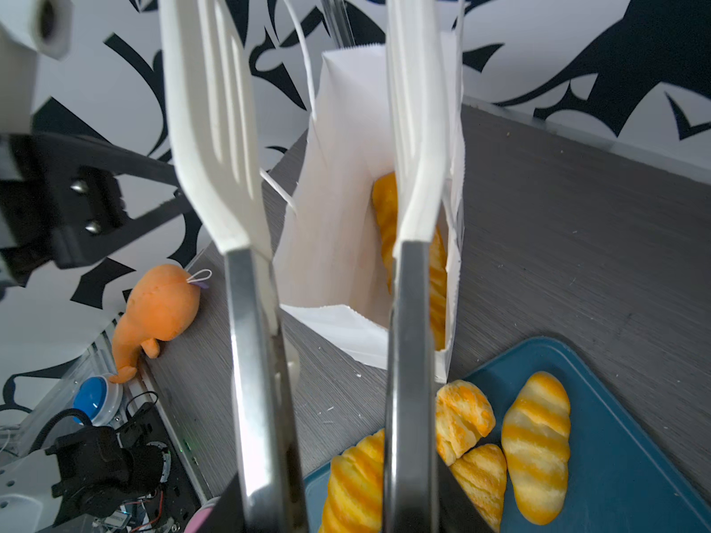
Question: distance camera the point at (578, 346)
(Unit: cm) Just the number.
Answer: 35.3

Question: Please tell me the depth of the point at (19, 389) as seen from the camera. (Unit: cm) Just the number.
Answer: 54.3

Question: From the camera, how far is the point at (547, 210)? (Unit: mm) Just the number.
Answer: 422

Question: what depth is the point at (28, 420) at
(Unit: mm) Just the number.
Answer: 572

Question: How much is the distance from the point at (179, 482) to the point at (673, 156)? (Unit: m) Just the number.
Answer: 0.793

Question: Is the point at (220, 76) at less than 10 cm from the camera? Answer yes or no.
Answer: Yes

